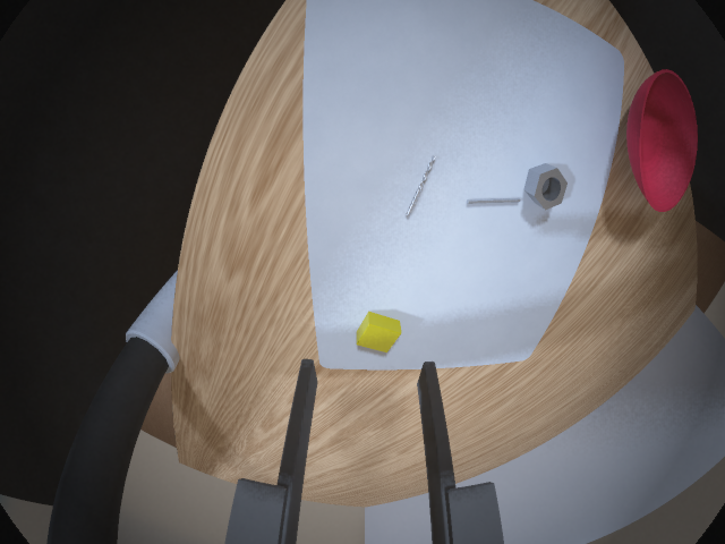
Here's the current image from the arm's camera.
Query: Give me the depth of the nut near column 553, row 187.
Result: Approximately 17.8 cm.
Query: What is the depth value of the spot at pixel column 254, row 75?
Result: Approximately 14.2 cm.
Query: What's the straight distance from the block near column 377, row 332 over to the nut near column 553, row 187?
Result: Approximately 20.6 cm.
